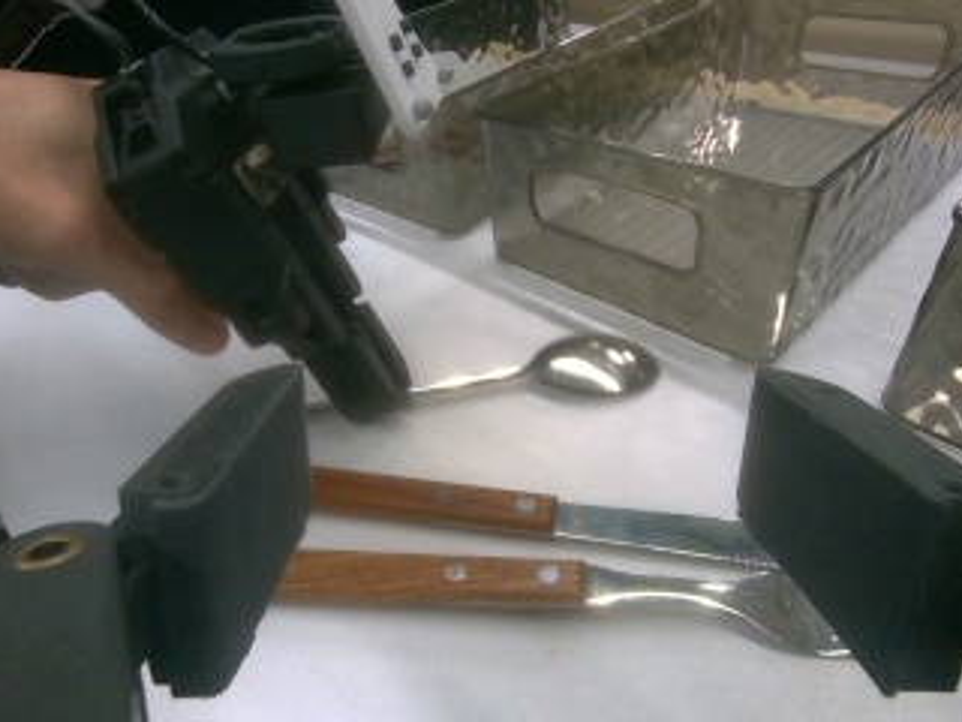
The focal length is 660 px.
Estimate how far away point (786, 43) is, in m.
0.421
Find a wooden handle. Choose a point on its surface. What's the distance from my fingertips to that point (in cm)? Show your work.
Where the fingertips would meet: at (516, 399), depth ≈ 11.2 cm
Wooden handle: at (332, 579), depth ≈ 19.5 cm
Ahead = object depth - fingertip depth = 19.5 - 11.2 = 8.3 cm
Right of the fingertips ≈ -4.8 cm
Down from the fingertips ≈ 5.9 cm
Straight-line distance = √(ahead² + right² + down²) = √(8.3² + (-4.8)² + 5.9²) = 11.3 cm
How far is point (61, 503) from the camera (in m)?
0.247
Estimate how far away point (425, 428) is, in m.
0.255
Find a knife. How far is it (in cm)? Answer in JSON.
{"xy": [347, 491], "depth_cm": 22.1}
